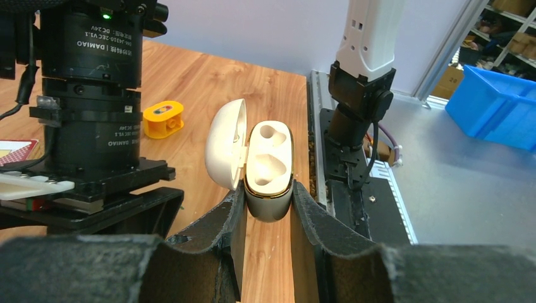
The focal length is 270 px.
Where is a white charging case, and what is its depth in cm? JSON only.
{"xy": [265, 158], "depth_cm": 12.6}
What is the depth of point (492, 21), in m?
3.413
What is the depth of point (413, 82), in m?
0.715
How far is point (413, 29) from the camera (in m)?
0.635
